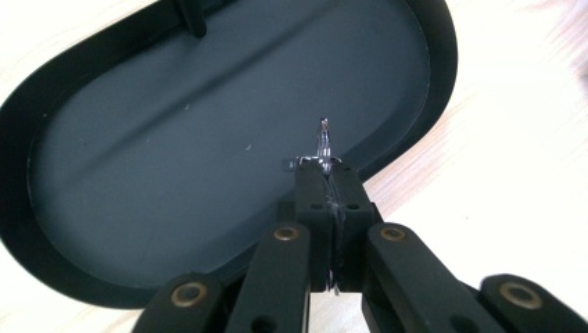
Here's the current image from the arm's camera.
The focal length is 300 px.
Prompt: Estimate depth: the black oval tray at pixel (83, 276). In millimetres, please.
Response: 180 mm.

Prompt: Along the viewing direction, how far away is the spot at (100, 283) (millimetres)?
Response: 182 mm.

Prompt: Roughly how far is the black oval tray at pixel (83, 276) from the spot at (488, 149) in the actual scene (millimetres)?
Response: 300 mm.

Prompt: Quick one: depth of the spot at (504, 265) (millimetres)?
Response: 236 mm.

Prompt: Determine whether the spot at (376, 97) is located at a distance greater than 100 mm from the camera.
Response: Yes.

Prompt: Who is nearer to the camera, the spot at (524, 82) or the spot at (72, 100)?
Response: The spot at (72, 100).

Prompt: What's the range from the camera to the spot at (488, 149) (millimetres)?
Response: 238 mm.

